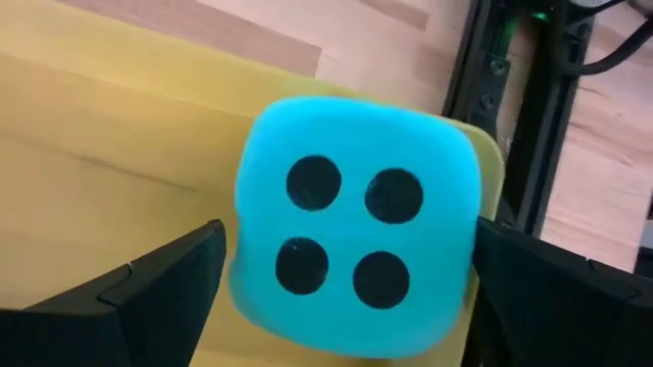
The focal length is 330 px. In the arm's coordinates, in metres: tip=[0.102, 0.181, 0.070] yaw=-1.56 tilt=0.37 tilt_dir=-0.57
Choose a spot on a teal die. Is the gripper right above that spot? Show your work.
Teal die: pixel (355, 226)
Going straight down, the gripper lands at: (357, 237)
Error right in the image ≈ -0.001 m
Error up in the image ≈ 0.005 m
Image right, in the arm's axes = (cos(yaw), sin(yaw)) = (cos(-1.56), sin(-1.56)) = (0.011, -1.000)
Image up, in the arm's axes = (-sin(yaw), cos(yaw)) = (1.000, 0.011)
Move = error right × image right + error up × image up = -0.001 × (0.011, -1.000) + 0.005 × (1.000, 0.011) = (0.005, 0.001) m
New position = tip + move = (0.102, 0.181) + (0.005, 0.001) = (0.107, 0.182) m
Length of the move = √(0.005² + 0.001²) = 0.005 m
Lined up (within 0.02 m)? 0.005 < 0.02, so yes
